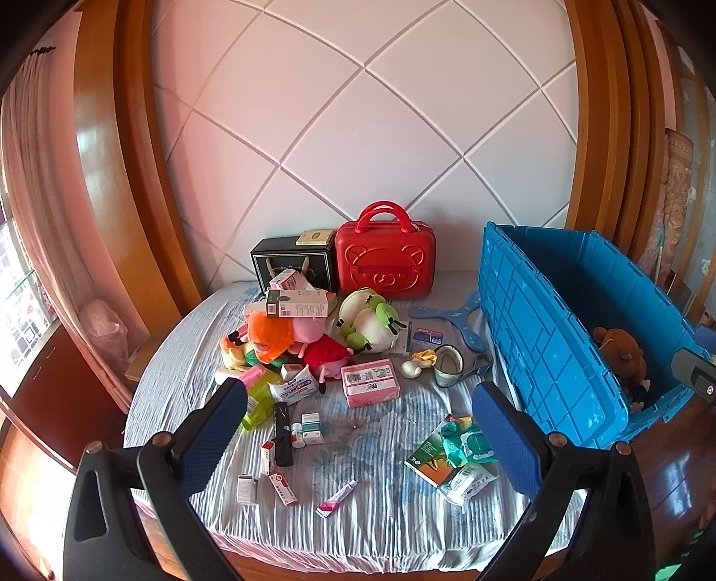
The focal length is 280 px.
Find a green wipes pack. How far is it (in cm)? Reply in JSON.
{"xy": [467, 442], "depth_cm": 43.1}
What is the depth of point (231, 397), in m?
0.099
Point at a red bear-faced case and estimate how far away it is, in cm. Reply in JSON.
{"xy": [385, 264], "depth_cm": 79.9}
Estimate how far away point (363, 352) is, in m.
0.673
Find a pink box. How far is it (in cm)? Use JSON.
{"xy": [370, 382], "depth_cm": 58.8}
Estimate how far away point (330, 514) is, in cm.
39.7
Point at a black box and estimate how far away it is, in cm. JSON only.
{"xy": [293, 264], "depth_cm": 86.9}
